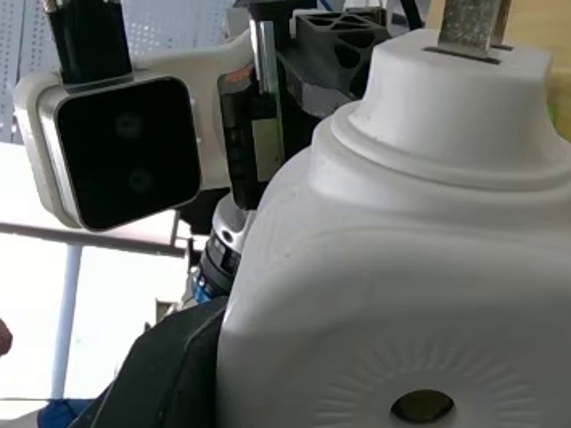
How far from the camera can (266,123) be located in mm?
203

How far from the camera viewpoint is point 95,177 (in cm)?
19.8

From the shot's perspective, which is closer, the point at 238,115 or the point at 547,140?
the point at 547,140

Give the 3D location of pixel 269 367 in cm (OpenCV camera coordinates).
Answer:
(-0.2, 1.9, 7.6)

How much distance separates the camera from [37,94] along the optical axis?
19.9 cm

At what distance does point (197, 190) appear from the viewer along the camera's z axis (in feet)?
0.705

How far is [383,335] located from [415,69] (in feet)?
0.102

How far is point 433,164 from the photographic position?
7.4 centimetres

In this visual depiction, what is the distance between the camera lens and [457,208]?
0.239 ft

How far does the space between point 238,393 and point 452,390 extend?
0.027 metres

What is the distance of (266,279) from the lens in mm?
73

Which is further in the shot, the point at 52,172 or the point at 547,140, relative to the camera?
the point at 52,172

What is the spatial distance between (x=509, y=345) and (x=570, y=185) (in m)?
0.023

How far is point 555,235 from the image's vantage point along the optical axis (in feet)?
0.246

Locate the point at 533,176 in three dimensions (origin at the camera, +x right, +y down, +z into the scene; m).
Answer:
(0.031, -0.005, 0.075)

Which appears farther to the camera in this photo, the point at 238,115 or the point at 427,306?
the point at 238,115

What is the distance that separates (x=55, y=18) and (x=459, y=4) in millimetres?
147

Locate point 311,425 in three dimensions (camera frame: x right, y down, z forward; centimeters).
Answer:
(0.3, 2.8, 8.1)

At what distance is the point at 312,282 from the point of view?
71 millimetres

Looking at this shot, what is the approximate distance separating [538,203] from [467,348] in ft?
0.065

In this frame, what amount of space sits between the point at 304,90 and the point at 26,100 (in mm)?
83
